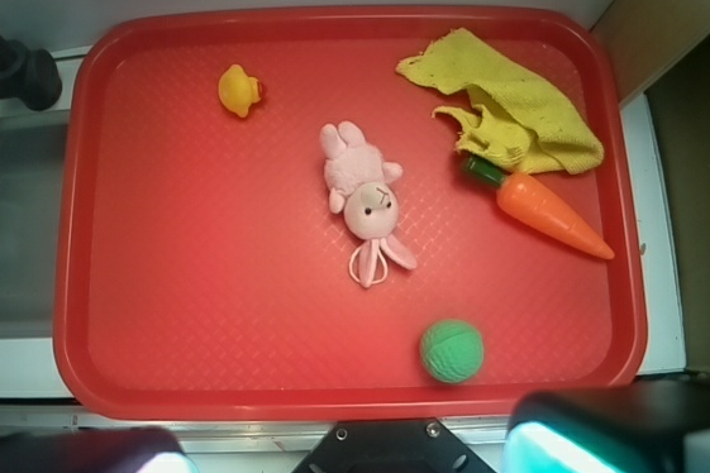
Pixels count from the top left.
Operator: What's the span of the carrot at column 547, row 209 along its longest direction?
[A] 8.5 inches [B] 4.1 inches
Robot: B
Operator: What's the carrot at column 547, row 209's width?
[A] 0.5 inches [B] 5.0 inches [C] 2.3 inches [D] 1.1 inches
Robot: D
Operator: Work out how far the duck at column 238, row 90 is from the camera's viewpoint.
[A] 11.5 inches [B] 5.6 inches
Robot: A
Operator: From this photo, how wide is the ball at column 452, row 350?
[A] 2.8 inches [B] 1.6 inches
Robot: B
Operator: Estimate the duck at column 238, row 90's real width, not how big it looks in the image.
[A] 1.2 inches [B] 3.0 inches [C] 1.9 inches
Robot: A
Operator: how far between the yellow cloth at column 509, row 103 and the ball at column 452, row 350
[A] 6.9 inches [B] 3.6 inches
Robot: A
